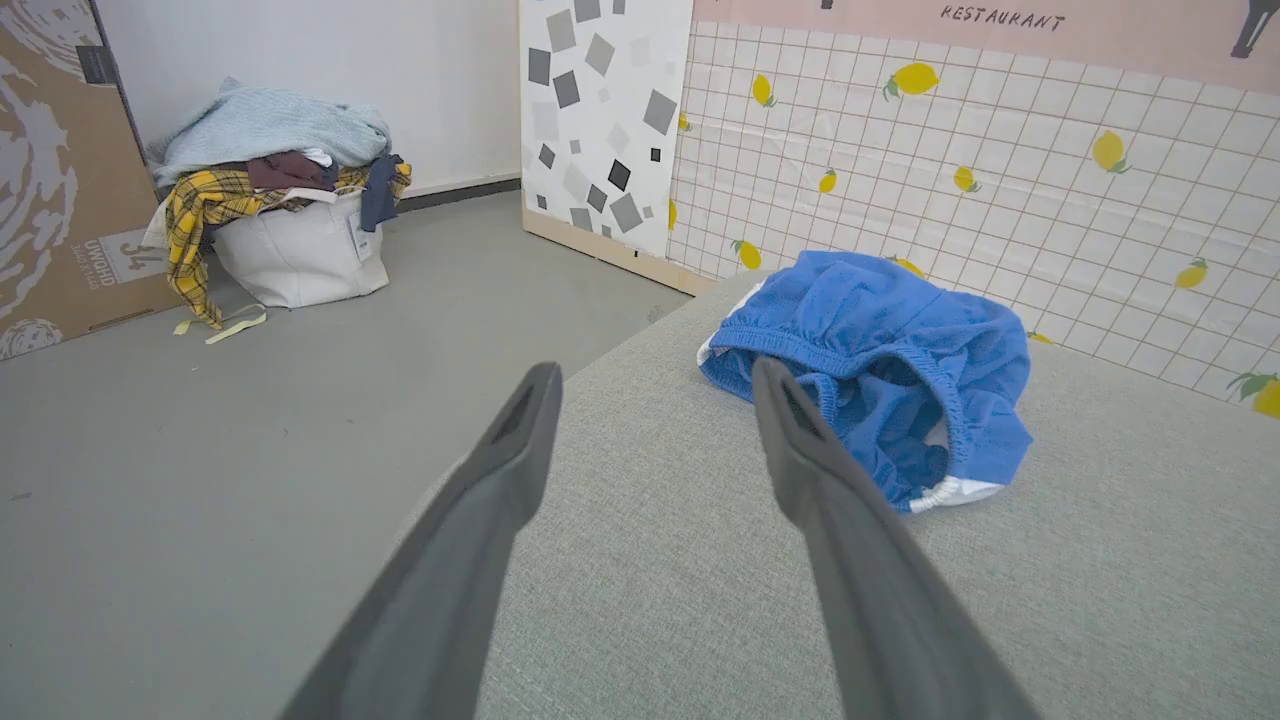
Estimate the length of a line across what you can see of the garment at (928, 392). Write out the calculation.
Physical size ≈ 17.4 cm
Edge pixels: (766, 280), (1022, 457)
Apparent size = √((1022 - 766)² + (457 - 280)²) = 311 px
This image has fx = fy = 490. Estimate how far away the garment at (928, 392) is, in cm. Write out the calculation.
Depth = focal length × physical size / apparent size = 490 × 17.4 / 311 = 27.4 cm
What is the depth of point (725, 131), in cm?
105.5
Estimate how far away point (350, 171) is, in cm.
107.4
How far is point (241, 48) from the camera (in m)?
1.17
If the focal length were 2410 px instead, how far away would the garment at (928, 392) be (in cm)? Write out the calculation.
Depth = focal length × physical size / apparent size = 2410 × 17.4 / 311 = 134.8 cm
